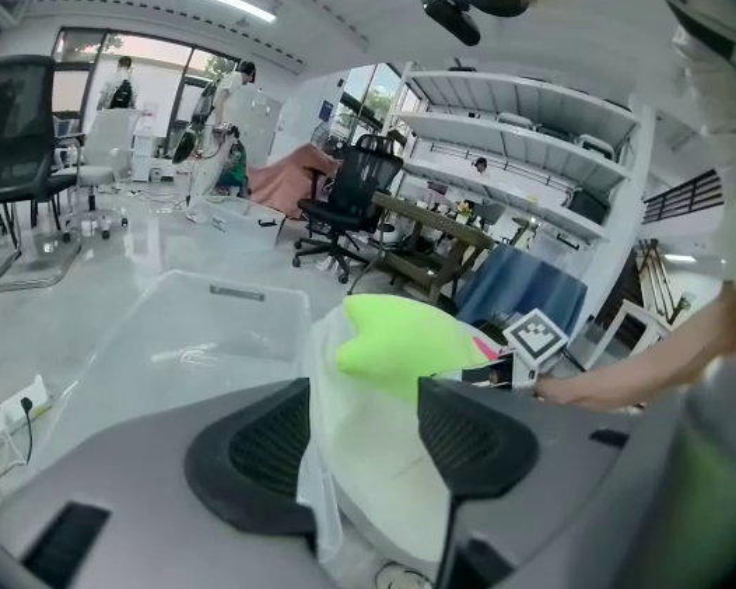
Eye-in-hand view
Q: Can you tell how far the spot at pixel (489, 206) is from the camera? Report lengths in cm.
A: 181.2 cm
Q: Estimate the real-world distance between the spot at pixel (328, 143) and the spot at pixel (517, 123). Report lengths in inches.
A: 174.8 in
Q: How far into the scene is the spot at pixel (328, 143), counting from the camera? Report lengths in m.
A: 4.258 m
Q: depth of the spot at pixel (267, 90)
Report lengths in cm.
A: 268.5 cm
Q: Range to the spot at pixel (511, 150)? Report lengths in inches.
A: 53.2 in
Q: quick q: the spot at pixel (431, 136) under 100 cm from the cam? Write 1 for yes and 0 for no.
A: 0
